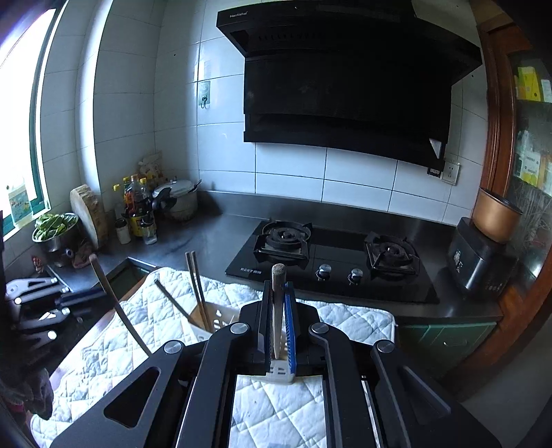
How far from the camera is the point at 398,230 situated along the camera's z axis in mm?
902

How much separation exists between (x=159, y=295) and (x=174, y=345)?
571mm

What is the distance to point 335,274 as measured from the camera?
0.69m

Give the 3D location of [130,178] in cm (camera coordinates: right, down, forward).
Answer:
(-69.5, -26.9, 82.3)

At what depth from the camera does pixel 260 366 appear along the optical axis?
0.214 ft

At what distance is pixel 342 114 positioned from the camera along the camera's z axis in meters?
0.70

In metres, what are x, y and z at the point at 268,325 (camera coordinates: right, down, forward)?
(-0.003, 0.038, 0.083)

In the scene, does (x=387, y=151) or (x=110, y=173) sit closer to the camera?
(x=387, y=151)

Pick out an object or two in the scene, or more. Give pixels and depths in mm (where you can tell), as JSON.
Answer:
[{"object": "darker chopstick", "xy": [276, 299]}, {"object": "white holder", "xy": [220, 318], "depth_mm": 362}]

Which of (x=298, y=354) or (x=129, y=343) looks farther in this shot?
(x=129, y=343)

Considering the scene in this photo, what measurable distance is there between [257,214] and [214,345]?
100.6cm

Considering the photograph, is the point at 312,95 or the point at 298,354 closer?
the point at 298,354

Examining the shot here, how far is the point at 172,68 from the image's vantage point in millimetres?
808

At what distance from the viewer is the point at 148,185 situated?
976mm

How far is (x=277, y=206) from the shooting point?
1018mm

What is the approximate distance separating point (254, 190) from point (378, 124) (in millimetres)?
660

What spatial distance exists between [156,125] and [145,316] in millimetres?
1073

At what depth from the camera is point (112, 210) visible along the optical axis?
0.84m
